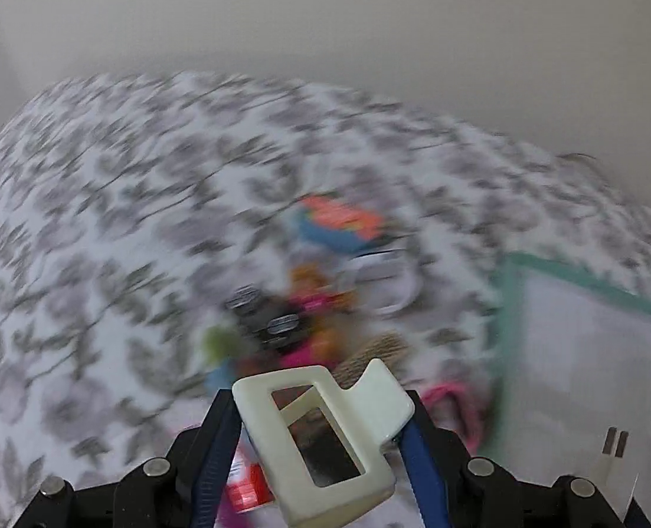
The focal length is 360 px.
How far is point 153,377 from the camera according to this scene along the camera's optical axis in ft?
0.782

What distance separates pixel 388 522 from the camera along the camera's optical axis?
0.627 ft

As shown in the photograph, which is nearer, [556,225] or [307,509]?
[307,509]

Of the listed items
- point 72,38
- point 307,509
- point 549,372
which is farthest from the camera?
point 72,38

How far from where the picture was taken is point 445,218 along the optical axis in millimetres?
335

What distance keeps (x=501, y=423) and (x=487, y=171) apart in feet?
0.918

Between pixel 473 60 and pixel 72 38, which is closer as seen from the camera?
pixel 473 60

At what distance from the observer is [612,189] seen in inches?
15.86

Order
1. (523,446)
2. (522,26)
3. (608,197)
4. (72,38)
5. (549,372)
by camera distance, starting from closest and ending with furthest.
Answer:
1. (523,446)
2. (549,372)
3. (522,26)
4. (608,197)
5. (72,38)

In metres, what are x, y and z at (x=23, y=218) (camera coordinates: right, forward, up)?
(-0.364, 0.325, 0.068)

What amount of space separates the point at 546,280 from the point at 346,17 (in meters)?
0.401

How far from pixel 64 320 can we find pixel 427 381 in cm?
31.1

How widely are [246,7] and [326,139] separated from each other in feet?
0.860

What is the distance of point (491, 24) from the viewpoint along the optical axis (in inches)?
13.68

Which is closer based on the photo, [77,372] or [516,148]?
[77,372]

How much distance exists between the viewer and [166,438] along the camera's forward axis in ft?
0.703

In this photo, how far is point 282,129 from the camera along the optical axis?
0.402 m

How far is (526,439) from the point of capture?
0.220 m

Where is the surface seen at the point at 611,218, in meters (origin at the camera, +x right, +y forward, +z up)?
(0.376, 0.365, 0.073)

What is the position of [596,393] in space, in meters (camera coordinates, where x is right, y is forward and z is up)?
(0.243, 0.239, -0.106)

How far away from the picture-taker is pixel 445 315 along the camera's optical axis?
10.99 inches

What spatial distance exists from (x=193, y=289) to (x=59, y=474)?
0.192 metres

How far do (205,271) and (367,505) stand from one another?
241 millimetres
